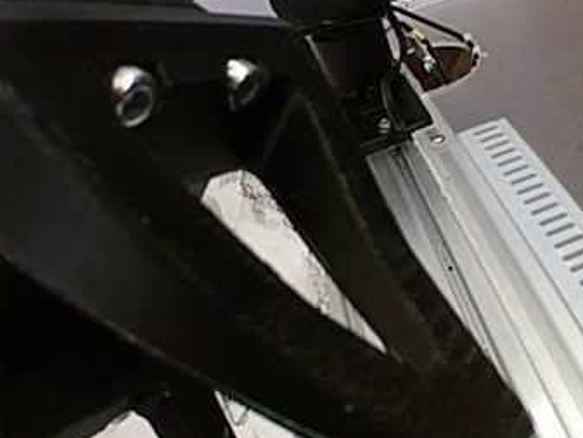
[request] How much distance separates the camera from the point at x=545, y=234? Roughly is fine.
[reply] 0.31m
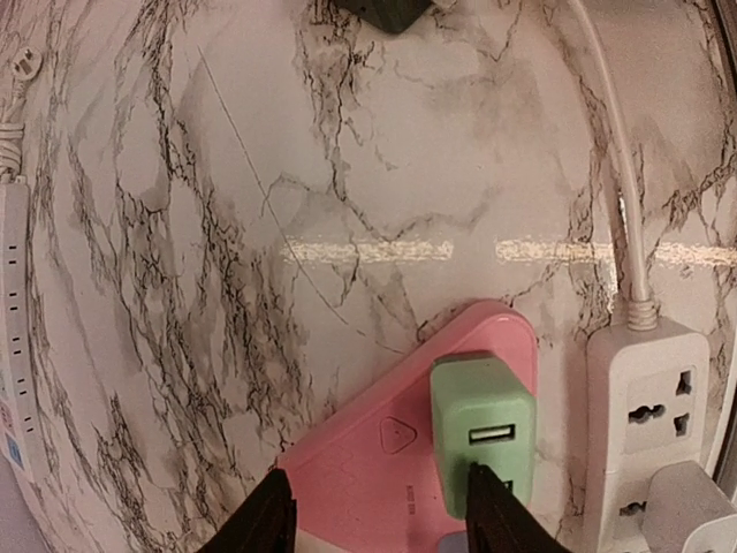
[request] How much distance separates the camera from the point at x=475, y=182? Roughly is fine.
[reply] 0.16m
